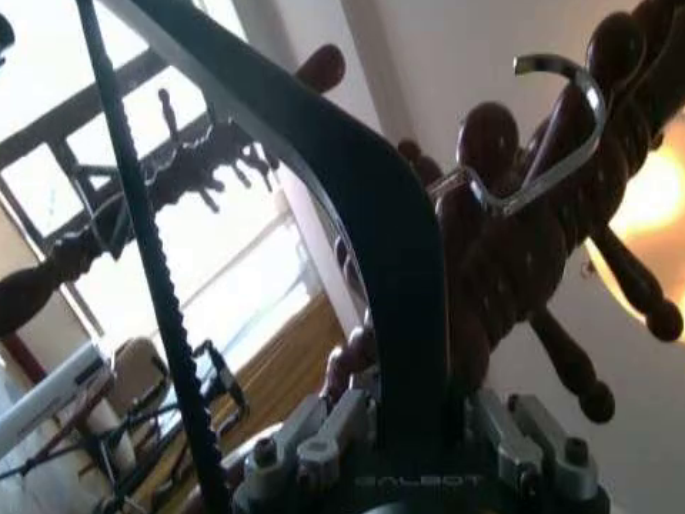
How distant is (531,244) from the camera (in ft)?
1.050

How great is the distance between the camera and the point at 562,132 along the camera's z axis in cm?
26.8

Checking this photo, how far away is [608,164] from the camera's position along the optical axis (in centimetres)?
35.1

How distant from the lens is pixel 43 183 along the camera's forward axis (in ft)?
12.800

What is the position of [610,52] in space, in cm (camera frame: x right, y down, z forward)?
(14.9, -8.5, 24.2)

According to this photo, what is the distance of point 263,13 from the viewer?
3241mm

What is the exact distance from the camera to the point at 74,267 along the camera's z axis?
101.2 centimetres

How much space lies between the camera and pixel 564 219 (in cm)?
34.0

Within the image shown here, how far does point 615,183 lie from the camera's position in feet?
1.158

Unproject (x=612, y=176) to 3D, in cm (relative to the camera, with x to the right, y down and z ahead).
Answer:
(21.7, -4.8, 35.3)

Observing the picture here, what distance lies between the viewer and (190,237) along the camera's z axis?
14.588 ft
